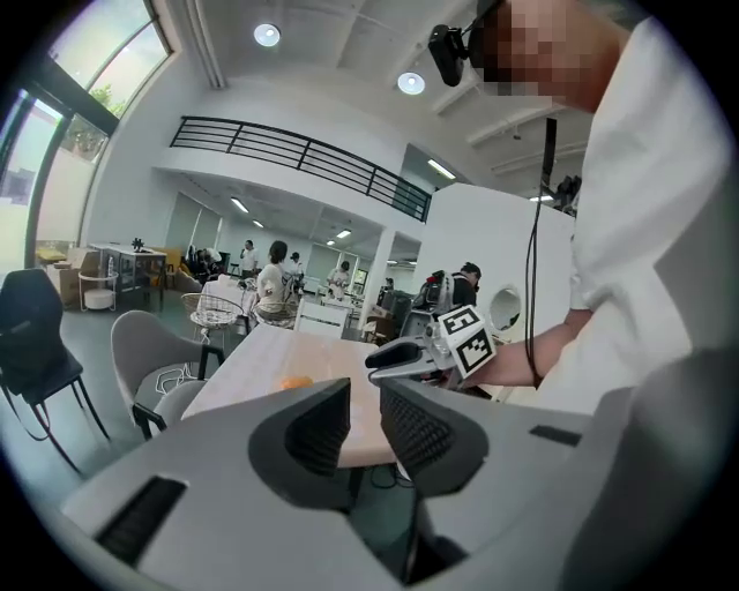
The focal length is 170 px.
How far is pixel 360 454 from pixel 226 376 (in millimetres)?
419

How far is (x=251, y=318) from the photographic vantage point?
1.80m

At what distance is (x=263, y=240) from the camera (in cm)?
620.6

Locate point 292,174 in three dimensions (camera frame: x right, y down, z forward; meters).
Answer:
(-1.451, -2.275, 2.792)

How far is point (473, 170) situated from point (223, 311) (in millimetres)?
6969

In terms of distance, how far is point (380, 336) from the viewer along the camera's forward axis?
8.374ft

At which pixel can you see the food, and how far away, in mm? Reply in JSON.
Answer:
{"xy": [297, 382], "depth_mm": 409}

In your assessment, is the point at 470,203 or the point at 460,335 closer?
the point at 460,335

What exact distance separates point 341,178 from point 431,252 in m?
2.50

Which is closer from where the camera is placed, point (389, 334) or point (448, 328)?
point (448, 328)

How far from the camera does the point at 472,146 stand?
13.266ft

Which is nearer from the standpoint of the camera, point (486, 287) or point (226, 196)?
point (486, 287)

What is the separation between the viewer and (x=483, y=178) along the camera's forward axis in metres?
4.55

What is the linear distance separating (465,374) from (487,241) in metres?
3.03

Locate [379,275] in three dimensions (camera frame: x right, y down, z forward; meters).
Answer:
(0.238, -0.417, 3.900)

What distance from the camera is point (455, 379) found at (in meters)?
0.22

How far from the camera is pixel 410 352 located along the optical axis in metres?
0.29

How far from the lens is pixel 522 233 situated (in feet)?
6.38
